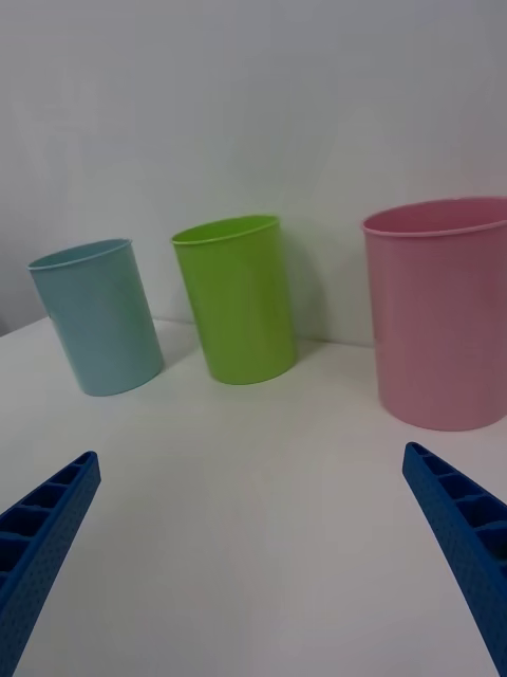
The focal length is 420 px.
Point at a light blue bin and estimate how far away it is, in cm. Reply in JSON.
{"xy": [97, 314], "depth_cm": 60.3}
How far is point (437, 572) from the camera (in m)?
0.32
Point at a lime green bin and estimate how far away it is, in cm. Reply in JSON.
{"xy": [238, 298], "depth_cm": 54.6}
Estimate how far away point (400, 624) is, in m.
0.29
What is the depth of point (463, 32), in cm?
38.4
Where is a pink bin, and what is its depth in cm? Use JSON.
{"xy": [437, 312], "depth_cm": 37.6}
